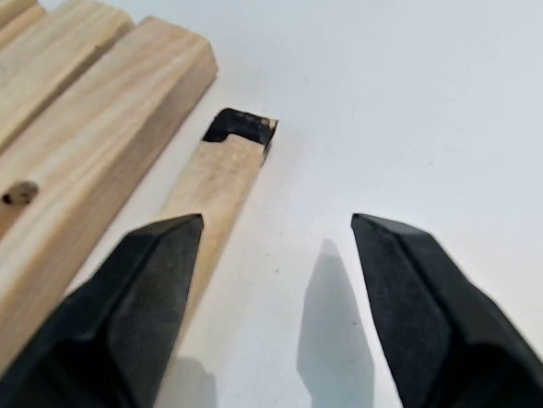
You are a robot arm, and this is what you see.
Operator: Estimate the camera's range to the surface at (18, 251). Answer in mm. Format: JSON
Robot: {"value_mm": 83}
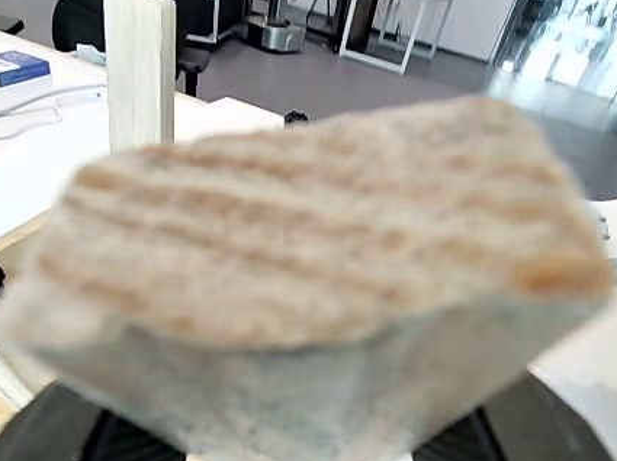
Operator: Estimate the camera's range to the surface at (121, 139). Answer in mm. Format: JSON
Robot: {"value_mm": 271}
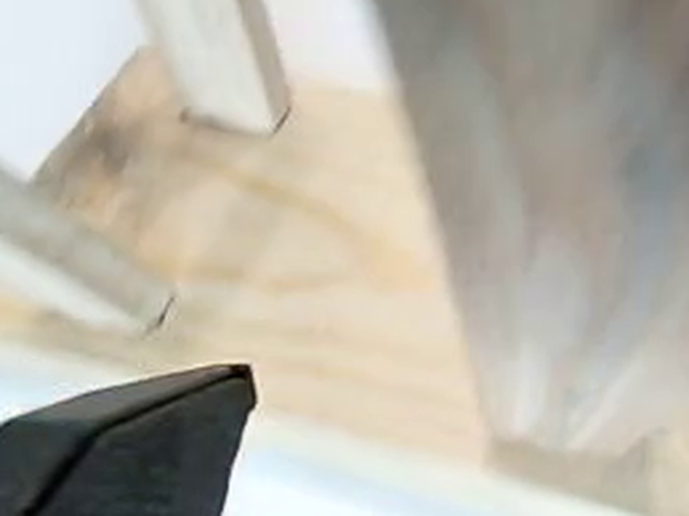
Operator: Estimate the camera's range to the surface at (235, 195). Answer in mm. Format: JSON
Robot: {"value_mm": 275}
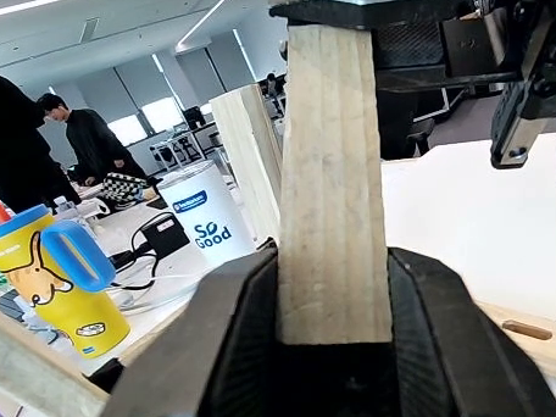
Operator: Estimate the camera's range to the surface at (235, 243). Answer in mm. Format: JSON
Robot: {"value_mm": 551}
